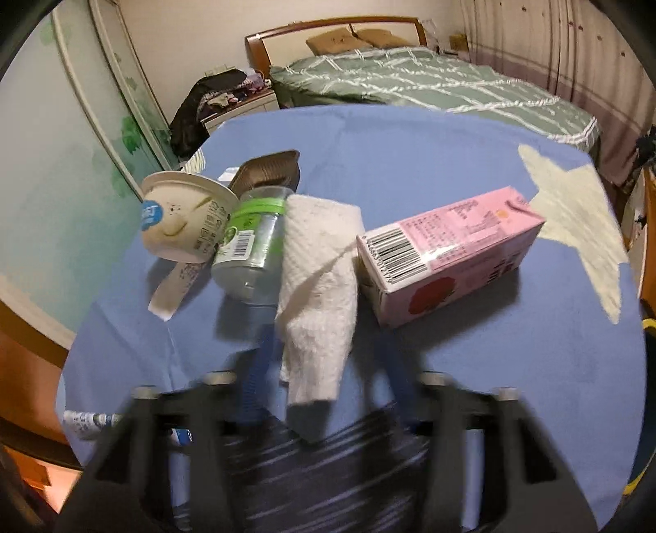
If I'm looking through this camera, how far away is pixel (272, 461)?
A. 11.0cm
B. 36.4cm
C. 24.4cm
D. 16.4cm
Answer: A. 11.0cm
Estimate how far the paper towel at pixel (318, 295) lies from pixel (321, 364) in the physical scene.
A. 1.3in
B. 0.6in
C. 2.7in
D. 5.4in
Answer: A. 1.3in
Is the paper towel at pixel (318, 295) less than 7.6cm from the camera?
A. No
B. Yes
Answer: A. No
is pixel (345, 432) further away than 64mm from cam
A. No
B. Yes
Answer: B. Yes
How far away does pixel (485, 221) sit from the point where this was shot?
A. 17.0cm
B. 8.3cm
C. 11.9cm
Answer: C. 11.9cm
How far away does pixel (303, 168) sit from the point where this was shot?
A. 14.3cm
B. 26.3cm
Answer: B. 26.3cm
